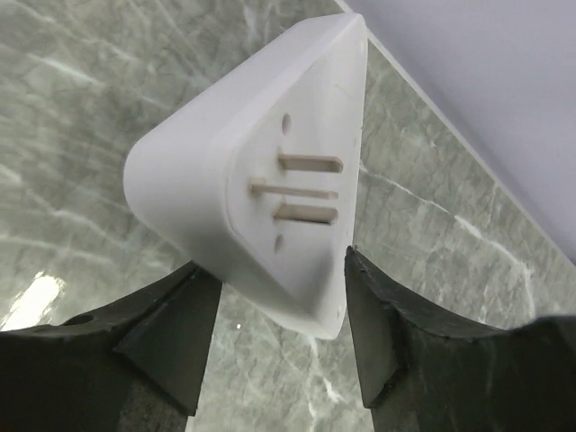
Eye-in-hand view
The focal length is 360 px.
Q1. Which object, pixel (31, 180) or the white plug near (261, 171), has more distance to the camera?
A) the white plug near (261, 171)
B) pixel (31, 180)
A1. B

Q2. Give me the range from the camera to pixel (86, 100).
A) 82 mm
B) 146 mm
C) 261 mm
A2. B

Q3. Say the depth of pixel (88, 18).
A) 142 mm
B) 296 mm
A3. A

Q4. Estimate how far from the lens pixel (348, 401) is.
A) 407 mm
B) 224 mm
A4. B

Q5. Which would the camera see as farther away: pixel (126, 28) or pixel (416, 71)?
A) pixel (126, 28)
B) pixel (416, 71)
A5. B

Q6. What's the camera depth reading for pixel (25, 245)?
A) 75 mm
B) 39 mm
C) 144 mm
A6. C

